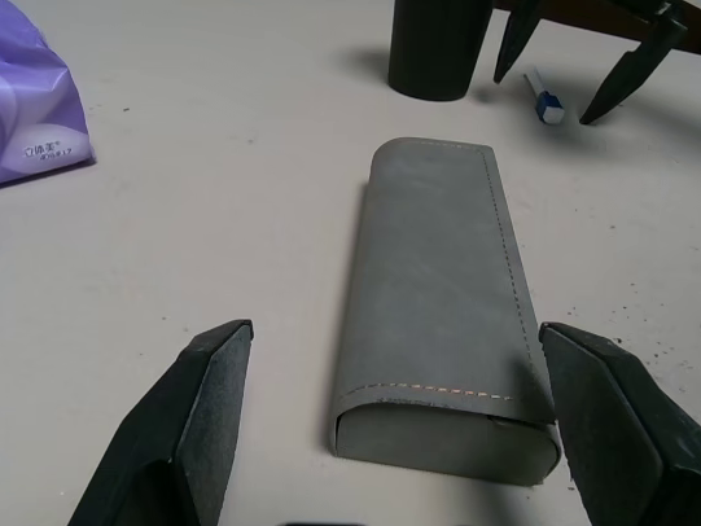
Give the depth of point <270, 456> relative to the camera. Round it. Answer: Approx. 13 cm
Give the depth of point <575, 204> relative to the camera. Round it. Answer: Approx. 26 cm
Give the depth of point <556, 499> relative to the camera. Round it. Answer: Approx. 13 cm
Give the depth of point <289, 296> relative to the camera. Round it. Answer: Approx. 18 cm
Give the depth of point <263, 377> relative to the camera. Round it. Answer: Approx. 15 cm
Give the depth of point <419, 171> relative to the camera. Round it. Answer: Approx. 21 cm
